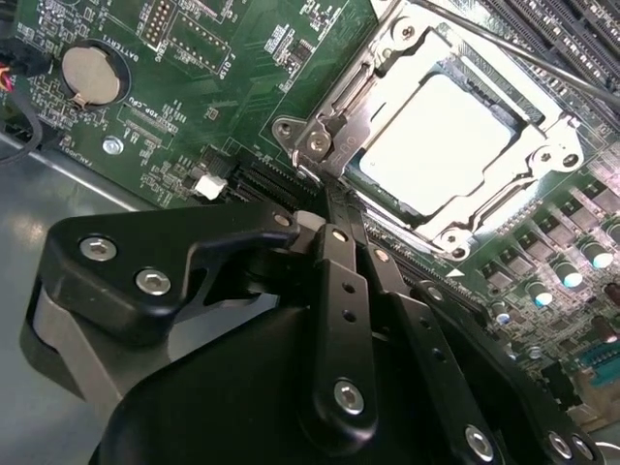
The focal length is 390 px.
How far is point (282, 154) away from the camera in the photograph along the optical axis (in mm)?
151

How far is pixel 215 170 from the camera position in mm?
139

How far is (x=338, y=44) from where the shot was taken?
128mm

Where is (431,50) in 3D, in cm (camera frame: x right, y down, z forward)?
(3.9, -5.7, 12.1)

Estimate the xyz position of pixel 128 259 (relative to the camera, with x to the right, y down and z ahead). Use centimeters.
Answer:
(-3.4, 0.5, 7.2)

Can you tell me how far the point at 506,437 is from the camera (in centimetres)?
8.4

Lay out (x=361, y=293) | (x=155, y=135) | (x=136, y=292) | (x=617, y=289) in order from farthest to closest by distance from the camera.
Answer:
(x=617, y=289)
(x=155, y=135)
(x=361, y=293)
(x=136, y=292)

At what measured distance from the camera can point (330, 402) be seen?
60 mm

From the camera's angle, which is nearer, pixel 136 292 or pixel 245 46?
pixel 136 292

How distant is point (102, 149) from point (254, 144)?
63mm

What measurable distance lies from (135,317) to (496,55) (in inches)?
5.17

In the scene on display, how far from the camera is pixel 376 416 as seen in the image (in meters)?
0.062

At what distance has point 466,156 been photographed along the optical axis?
13.9 centimetres

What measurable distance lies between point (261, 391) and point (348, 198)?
9.9cm

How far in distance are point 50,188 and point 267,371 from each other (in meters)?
0.126

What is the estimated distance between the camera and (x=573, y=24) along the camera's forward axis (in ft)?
0.391

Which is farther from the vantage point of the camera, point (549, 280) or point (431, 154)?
point (549, 280)

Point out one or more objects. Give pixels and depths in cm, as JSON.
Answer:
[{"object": "silvery cpu cover", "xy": [336, 145], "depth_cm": 14.1}, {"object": "thin locking lever", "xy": [504, 44], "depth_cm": 12.4}, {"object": "coin battery", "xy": [90, 77], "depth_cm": 13.3}]
